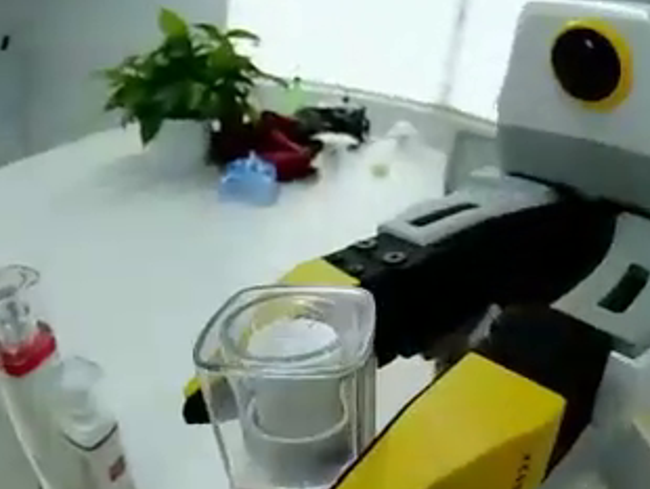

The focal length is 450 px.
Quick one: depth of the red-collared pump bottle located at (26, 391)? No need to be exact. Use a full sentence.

Seen from the camera, the red-collared pump bottle located at (26, 391) lies at a depth of 19 centimeters.

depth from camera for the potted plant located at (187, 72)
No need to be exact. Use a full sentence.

The z-distance from the camera to the potted plant located at (187, 72) is 89 centimeters.

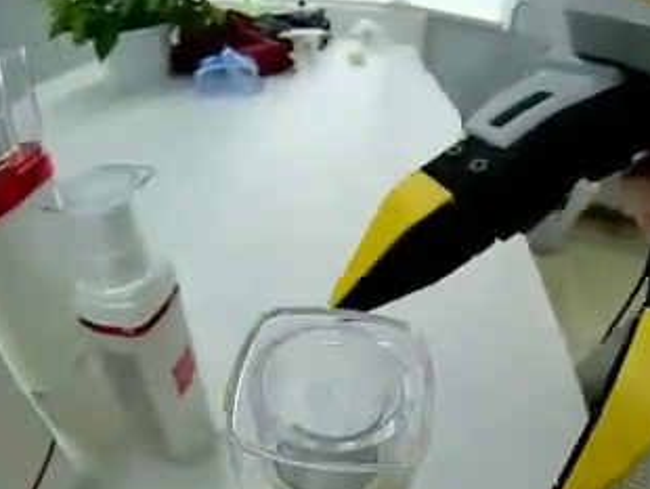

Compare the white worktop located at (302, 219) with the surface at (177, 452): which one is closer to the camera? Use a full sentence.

Between the white worktop located at (302, 219) and the surface at (177, 452), the one closer to the camera is the surface at (177, 452).

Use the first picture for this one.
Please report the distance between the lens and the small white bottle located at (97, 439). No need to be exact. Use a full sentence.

The distance between the lens and the small white bottle located at (97, 439) is 20 centimeters.

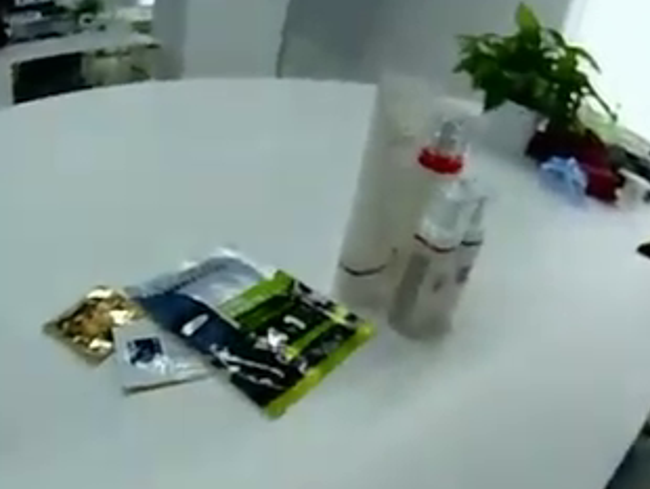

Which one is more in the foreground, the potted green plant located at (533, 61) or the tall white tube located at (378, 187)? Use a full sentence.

Of the tall white tube located at (378, 187) and the potted green plant located at (533, 61), the one nearer the lens is the tall white tube.

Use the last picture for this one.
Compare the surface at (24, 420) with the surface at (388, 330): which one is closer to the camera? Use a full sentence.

From the camera's viewpoint, the closer of the surface at (24, 420) and the surface at (388, 330) is the surface at (24, 420).

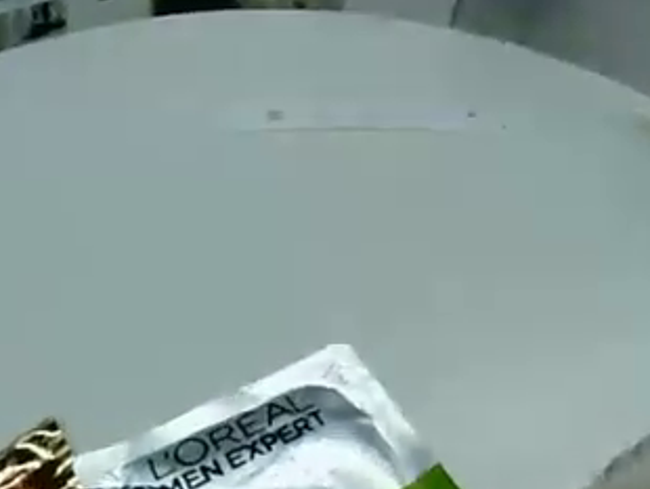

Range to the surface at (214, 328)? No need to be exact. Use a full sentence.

The z-distance from the camera to the surface at (214, 328) is 18 centimeters.

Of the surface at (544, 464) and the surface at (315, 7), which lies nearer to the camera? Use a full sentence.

Looking at the surface at (544, 464) and the surface at (315, 7), the camera sits closer to the surface at (544, 464).

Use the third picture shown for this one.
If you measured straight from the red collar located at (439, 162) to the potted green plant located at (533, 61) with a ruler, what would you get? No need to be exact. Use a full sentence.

Going straight from the red collar located at (439, 162) to the potted green plant located at (533, 61) covers 85 centimeters.

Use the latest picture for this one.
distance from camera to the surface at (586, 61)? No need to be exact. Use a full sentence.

The depth of the surface at (586, 61) is 217 centimeters.

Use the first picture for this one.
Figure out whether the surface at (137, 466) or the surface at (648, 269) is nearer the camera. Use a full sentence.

Depth-wise, of the surface at (648, 269) and the surface at (137, 466), the nearer is the surface at (648, 269).

